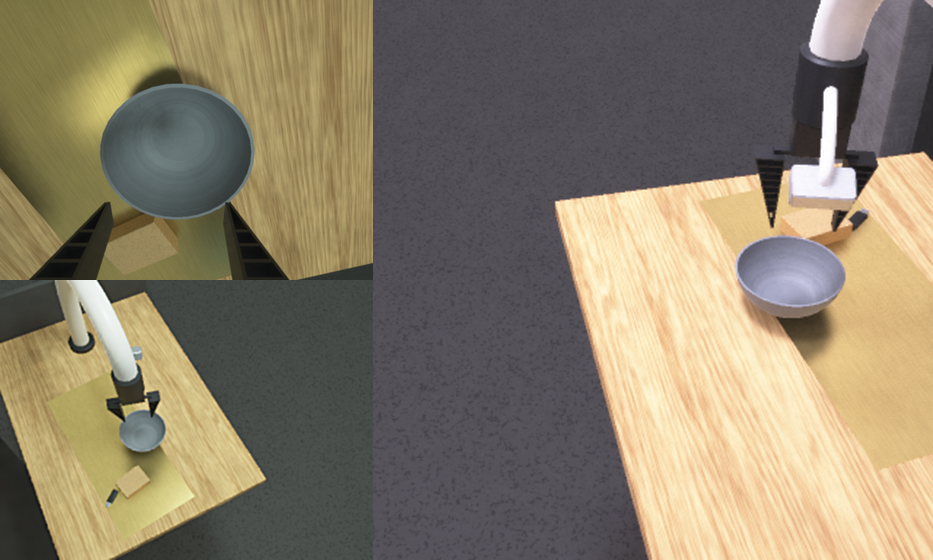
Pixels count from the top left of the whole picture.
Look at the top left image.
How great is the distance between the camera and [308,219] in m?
0.324

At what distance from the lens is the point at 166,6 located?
214 mm

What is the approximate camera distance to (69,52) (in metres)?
0.227

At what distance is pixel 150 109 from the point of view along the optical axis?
24.1 centimetres

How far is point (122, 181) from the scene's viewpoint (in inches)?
9.59

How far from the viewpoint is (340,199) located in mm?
313

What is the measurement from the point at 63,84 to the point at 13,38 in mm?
55

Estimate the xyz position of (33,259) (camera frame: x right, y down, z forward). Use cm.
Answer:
(-21.0, 16.3, 33.8)

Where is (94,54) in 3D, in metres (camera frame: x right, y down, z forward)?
(-0.086, -0.080, 0.228)

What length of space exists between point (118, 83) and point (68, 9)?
74 mm

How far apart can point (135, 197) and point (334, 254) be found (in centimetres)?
30.6

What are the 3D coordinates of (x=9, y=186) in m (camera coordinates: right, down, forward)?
(-0.206, 0.053, 0.287)

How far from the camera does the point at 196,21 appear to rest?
0.220 metres

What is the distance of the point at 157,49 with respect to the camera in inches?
8.99

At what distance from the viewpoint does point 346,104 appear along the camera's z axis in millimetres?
258

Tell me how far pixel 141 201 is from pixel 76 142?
95 mm
